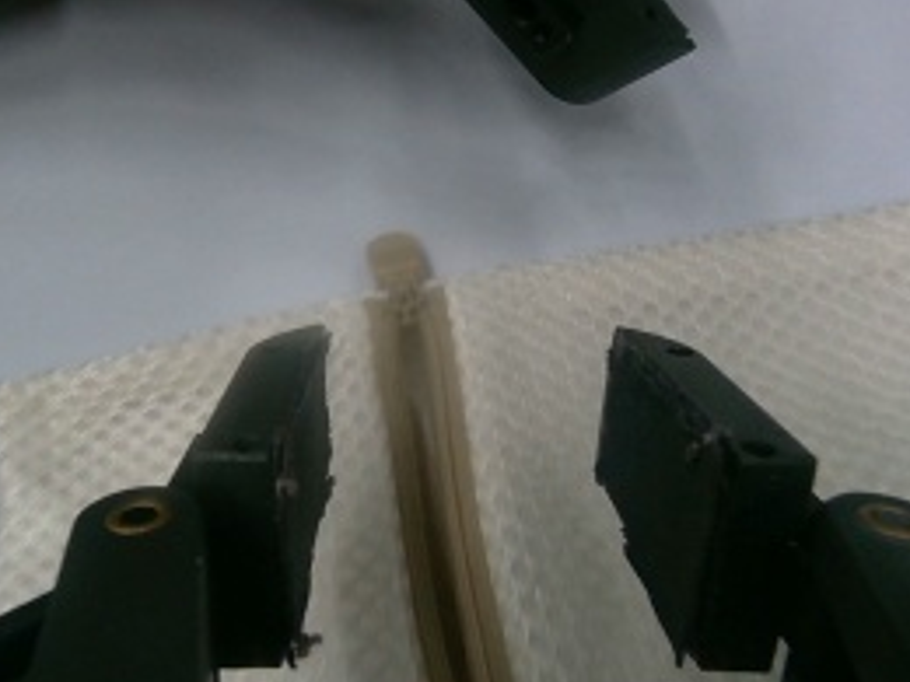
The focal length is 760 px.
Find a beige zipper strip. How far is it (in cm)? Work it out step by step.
Position in the image: (456, 613)
Edge pixels: (399, 515), (475, 501)
Apparent size = sqrt((475 - 399)^2 + (515 - 501)^2) = 77 px
True size: about 1.3 cm
Distance from the camera = focal length * true size / apparent size = 760 * 1.3 / 77 = 12.8 cm
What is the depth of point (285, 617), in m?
0.076
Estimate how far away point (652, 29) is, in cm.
12.7
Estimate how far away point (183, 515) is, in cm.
6.9
